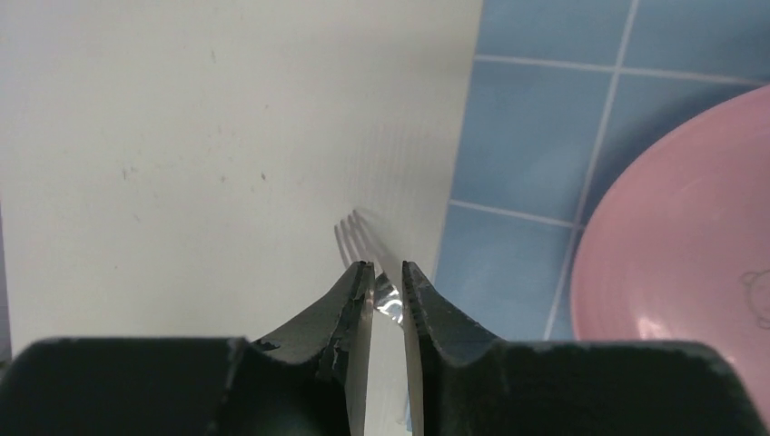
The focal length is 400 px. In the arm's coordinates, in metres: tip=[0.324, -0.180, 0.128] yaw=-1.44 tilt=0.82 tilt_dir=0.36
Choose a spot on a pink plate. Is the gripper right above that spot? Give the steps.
Pink plate: pixel (672, 270)
Where the gripper would land: (426, 238)
Offset right in the picture ≈ 0.131 m
Offset up in the picture ≈ -0.010 m
Picture right, in the arm's axes = (cos(yaw), sin(yaw)) = (cos(-1.44), sin(-1.44)) = (0.130, -0.991)
Picture up, in the arm's axes = (-sin(yaw), cos(yaw)) = (0.991, 0.130)
Move = offset right × picture right + offset up × picture up = 0.131 × (0.130, -0.991) + (-0.010) × (0.991, 0.130) = (0.007, -0.131) m
Target = tip + move = (0.324, -0.180) + (0.007, -0.131) = (0.331, -0.311) m
Distance to move = √(0.007² + (-0.131)²) = 0.131 m
Lined up (within 0.02 m)? 0.131 ≥ 0.02, so no
